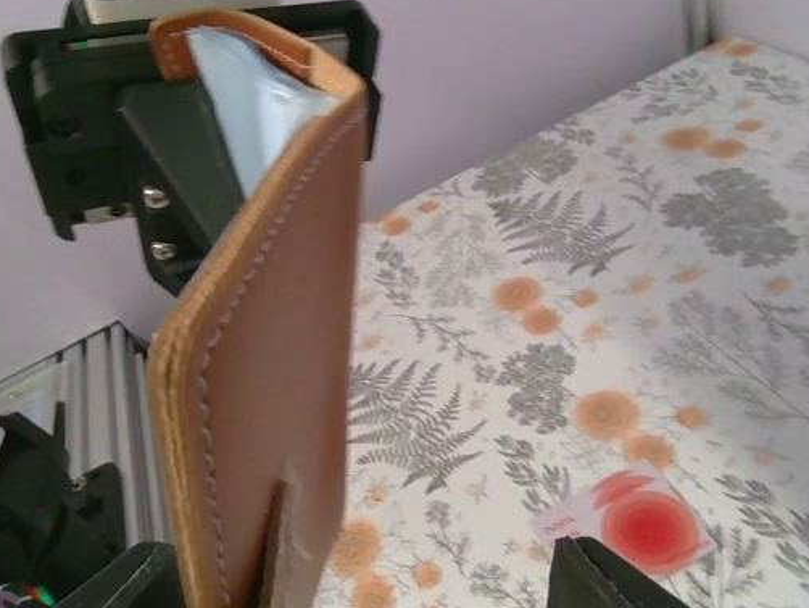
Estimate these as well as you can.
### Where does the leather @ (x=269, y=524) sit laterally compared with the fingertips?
1.5 centimetres left

